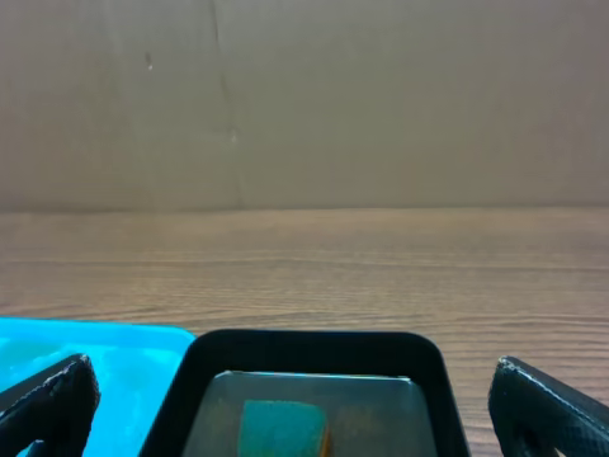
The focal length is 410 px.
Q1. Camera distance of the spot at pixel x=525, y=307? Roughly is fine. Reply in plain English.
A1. The spot at pixel x=525, y=307 sits 40 centimeters from the camera.

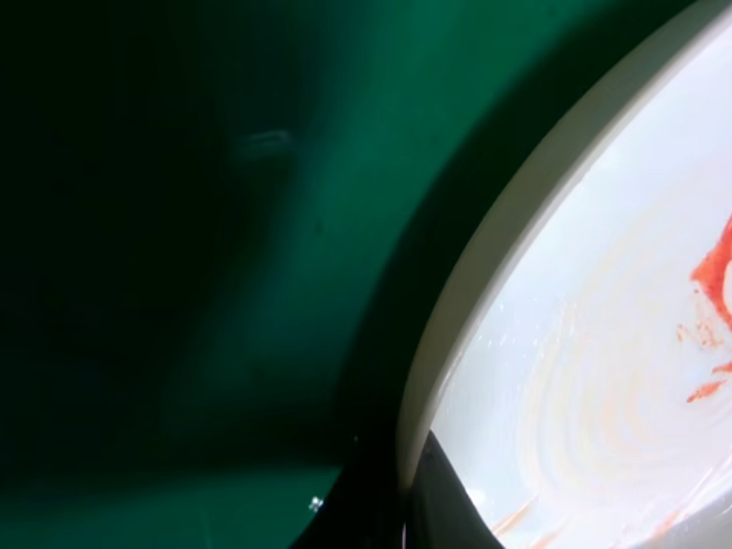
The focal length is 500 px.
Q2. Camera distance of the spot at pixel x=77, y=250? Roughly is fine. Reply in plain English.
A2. The spot at pixel x=77, y=250 sits 7 centimeters from the camera.

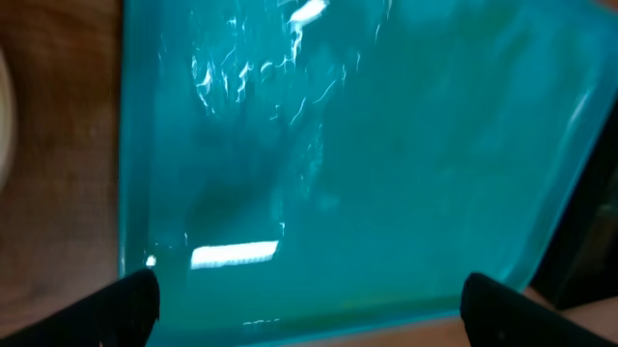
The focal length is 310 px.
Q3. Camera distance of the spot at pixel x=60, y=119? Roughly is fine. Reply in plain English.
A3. The spot at pixel x=60, y=119 sits 16 centimeters from the camera.

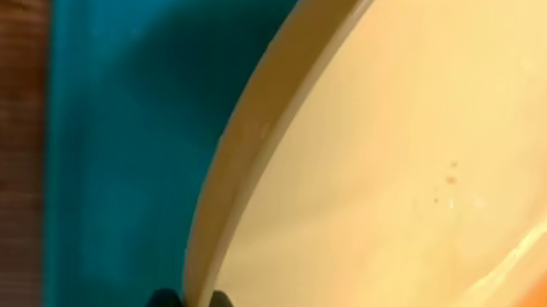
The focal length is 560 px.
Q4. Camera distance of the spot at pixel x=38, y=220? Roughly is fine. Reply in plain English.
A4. The spot at pixel x=38, y=220 sits 24 centimeters from the camera.

